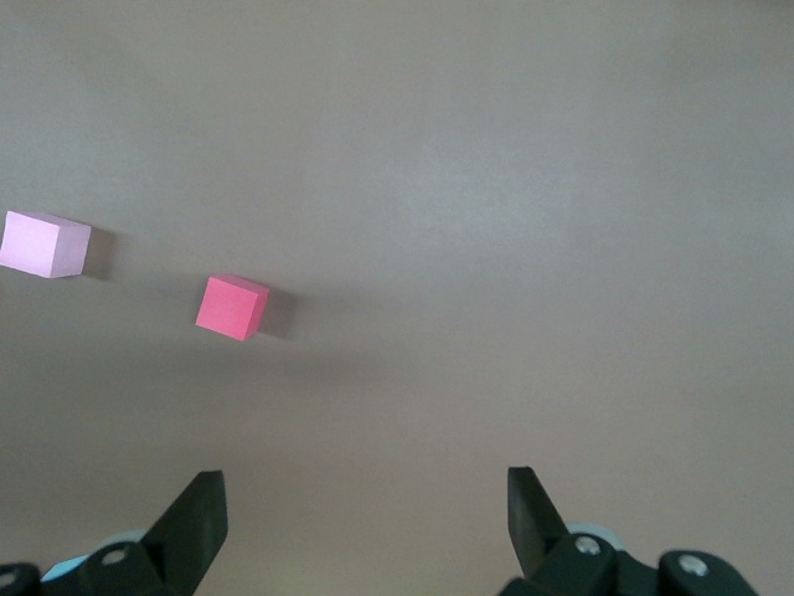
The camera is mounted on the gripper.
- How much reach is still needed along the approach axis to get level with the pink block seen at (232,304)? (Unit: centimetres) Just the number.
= 40.5
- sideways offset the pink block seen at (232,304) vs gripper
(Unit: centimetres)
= left: 18.2
